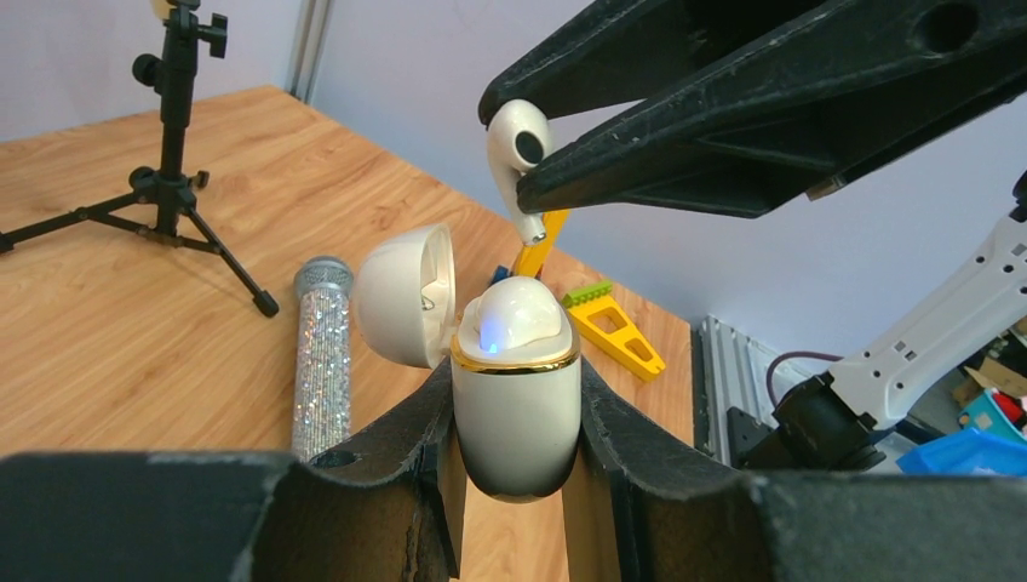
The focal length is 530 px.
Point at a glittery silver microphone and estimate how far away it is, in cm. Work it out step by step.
Location: (319, 411)
Endpoints: (297, 358), (349, 359)
Span in pixels = sqrt((349 - 297)**2 + (359 - 358)**2) = 52 px
Actual span ~ 3.7 cm
Distance from the camera = focal length * actual span / span in pixels = 530 * 3.7 / 52 = 37.7 cm
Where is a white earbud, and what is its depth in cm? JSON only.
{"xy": [518, 308], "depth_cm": 8.7}
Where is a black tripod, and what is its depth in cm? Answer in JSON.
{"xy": [161, 187], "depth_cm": 40.1}
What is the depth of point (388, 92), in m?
0.780
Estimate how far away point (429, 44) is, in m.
0.733
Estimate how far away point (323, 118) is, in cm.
74.9
